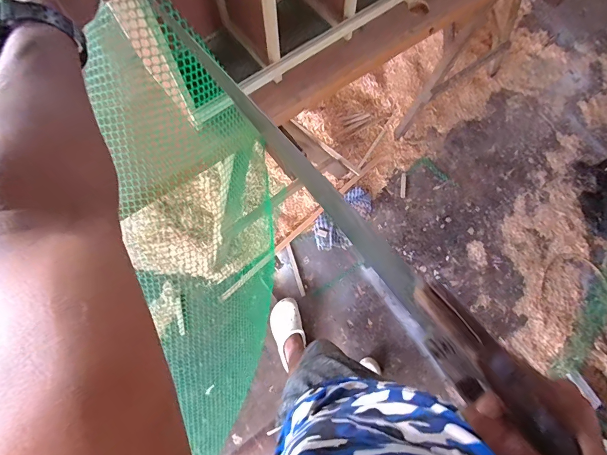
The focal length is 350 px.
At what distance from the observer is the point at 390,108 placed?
1.822 metres

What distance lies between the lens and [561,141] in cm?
185.8

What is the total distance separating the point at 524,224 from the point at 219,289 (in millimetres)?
1514

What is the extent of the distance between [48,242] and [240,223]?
4.639ft

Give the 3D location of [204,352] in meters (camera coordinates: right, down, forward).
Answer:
(-0.415, 0.528, 1.518)

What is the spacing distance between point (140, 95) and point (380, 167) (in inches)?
54.14

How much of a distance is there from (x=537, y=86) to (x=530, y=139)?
417mm

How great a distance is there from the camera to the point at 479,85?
2.018m

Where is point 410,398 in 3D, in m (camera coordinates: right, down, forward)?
(0.126, 0.200, 0.398)

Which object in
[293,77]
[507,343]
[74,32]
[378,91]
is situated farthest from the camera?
[378,91]

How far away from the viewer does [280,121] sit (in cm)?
86.8

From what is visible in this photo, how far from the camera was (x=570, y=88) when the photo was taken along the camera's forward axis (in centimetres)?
200.2

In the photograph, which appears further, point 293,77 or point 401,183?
point 401,183

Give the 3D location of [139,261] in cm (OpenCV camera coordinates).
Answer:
(-73.4, 15.2, 164.7)

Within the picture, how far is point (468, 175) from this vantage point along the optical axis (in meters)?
1.761

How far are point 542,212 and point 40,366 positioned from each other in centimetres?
204.8

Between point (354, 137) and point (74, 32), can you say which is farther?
point (354, 137)

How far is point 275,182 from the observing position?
63.92 inches

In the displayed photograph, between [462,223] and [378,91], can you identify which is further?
[378,91]

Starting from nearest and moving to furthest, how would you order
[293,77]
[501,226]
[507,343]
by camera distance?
[293,77]
[507,343]
[501,226]

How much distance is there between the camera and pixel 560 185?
175.8 centimetres

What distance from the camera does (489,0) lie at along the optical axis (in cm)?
131.3

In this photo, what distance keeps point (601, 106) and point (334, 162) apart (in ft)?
5.656
